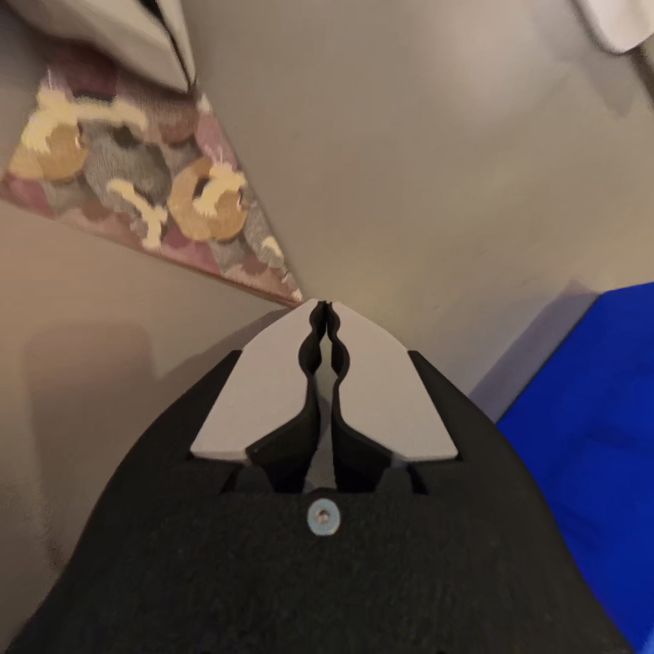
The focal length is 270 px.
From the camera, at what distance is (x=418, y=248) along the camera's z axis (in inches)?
7.11

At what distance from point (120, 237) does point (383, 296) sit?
0.147m

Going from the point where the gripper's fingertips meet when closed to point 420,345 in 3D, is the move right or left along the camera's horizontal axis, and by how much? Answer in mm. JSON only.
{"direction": "right", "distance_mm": 62}

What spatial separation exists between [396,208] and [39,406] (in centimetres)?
21.8

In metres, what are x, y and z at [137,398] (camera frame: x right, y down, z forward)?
(-0.097, 0.036, 0.140)

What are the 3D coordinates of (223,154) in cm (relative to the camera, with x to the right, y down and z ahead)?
(-5.7, -9.5, 15.1)

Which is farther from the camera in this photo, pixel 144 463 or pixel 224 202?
pixel 224 202

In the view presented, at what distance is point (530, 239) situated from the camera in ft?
0.667

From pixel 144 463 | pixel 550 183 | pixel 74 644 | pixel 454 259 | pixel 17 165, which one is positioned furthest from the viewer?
pixel 550 183

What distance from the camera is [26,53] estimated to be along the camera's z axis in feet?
0.426

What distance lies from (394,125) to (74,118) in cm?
17.5

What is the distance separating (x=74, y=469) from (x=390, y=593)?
162 mm

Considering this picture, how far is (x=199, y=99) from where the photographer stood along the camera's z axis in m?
0.148

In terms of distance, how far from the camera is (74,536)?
0.132 meters

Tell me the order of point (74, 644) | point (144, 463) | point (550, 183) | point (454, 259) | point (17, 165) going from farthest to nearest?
point (550, 183)
point (454, 259)
point (17, 165)
point (144, 463)
point (74, 644)

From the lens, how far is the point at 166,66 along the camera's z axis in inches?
5.10

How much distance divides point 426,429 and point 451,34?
0.262 m

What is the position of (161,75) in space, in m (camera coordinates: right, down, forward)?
(-0.079, -0.121, 0.132)

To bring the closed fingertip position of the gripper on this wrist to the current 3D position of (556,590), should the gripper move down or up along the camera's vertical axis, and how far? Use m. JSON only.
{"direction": "down", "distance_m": 0.053}

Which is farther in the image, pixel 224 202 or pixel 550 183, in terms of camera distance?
pixel 550 183

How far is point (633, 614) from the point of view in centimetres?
8.4

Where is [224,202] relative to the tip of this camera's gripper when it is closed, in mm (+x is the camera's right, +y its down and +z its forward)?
(-56, -58, 9)

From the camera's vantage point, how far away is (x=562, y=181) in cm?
21.2

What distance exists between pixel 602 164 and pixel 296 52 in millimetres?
250

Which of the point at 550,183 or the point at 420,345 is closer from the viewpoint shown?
the point at 420,345

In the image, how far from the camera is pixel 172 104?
0.476 feet

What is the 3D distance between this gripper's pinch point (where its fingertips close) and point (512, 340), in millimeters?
147
